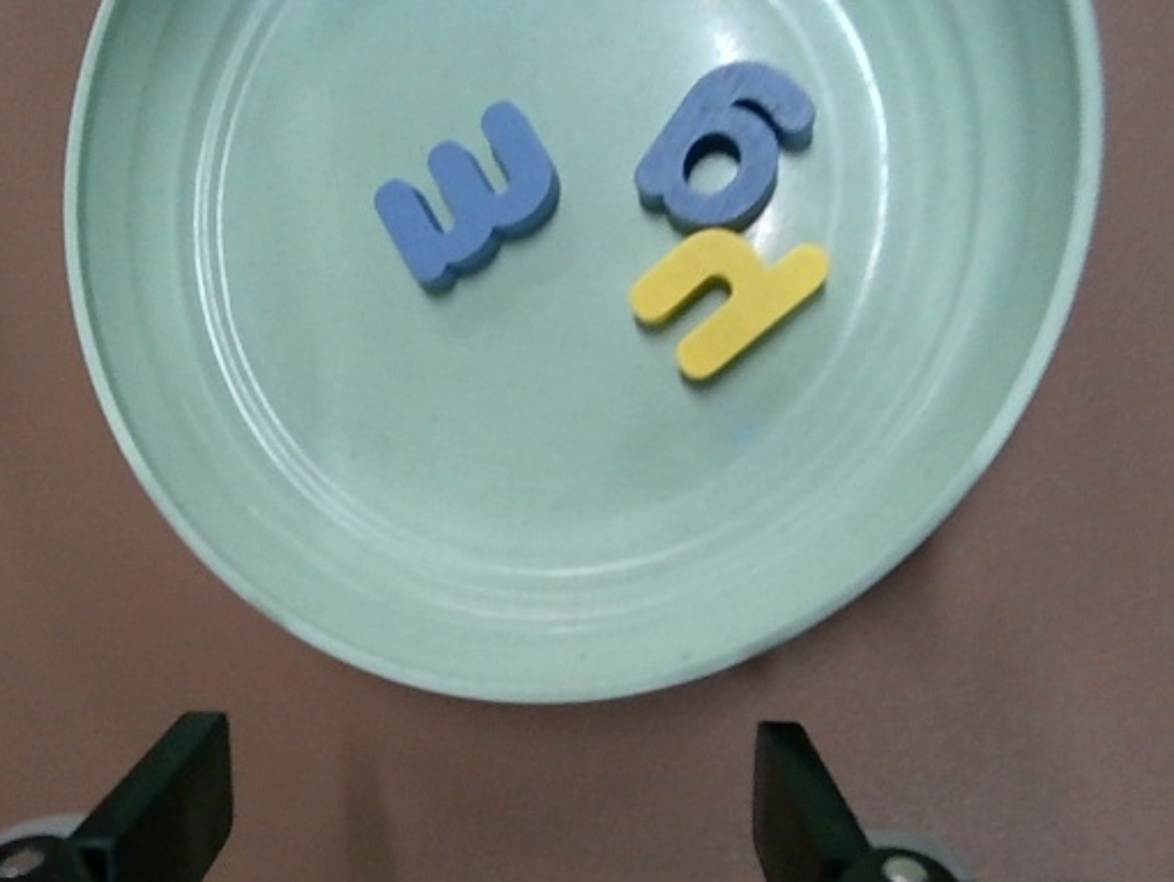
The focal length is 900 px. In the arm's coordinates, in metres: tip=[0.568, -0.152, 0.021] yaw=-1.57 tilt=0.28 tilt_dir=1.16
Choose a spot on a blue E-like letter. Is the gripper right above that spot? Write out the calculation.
Blue E-like letter: pixel (468, 199)
Where the gripper would land: (535, 719)
Gap right in the image ≈ -0.008 m
Gap up in the image ≈ 0.110 m
Image right, in the arm's axes = (cos(yaw), sin(yaw)) = (cos(-1.57), sin(-1.57)) = (0.001, -1.000)
Image up, in the arm's axes = (-sin(yaw), cos(yaw)) = (1.000, 0.001)
Move = gap right × image right + gap up × image up = -0.008 × (0.001, -1.000) + 0.110 × (1.000, 0.001) = (0.110, 0.008) m
New position = tip + move = (0.568, -0.152) + (0.110, 0.008) = (0.678, -0.144) m
Length of the move = √(0.110² + 0.008²) = 0.110 m
Lined up (within 0.02 m)? 0.110 ≥ 0.02, so no
